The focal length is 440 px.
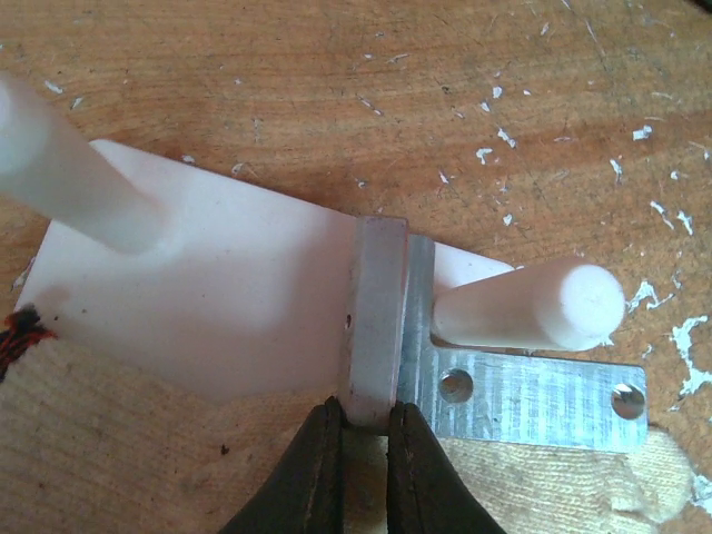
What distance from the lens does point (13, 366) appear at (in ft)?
0.32

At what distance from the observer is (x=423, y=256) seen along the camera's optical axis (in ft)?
0.35

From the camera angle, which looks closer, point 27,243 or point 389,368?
point 389,368

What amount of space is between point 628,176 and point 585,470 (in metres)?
0.10

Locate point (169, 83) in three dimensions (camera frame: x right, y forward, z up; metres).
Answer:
(-0.058, 0.127, 0.056)

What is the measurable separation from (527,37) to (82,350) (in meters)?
0.17

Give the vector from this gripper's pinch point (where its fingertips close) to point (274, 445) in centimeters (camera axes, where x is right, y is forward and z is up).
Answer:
(-2.2, 1.0, -0.8)

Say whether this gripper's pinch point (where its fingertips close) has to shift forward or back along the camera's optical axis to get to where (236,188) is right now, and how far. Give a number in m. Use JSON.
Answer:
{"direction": "forward", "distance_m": 0.022}

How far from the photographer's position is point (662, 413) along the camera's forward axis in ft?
0.46

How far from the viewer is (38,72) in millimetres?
121

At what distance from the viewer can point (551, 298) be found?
6.4 cm

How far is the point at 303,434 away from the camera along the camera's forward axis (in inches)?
2.97

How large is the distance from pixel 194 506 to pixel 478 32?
0.17 metres

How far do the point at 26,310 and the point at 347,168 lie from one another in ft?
0.30

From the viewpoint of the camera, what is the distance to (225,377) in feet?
0.35

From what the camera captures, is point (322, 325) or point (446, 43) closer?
point (322, 325)

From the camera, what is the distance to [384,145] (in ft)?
0.45

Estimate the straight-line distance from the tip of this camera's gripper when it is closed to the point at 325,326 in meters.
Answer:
0.03

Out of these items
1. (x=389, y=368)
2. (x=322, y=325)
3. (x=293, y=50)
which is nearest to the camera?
(x=389, y=368)

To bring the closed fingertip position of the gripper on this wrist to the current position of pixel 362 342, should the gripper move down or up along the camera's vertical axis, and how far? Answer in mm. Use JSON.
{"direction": "up", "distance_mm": 19}

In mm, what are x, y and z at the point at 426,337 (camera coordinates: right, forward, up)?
(15, 100, -15)

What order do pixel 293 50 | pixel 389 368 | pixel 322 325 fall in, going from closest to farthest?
pixel 389 368 → pixel 322 325 → pixel 293 50

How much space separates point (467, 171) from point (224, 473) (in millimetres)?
111

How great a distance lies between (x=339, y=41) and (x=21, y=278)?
0.12 m

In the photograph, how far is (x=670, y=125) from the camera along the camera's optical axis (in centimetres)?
15.7

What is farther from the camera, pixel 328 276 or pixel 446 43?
pixel 446 43

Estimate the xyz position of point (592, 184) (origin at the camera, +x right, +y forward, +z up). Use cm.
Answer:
(7.8, 14.7, 3.0)
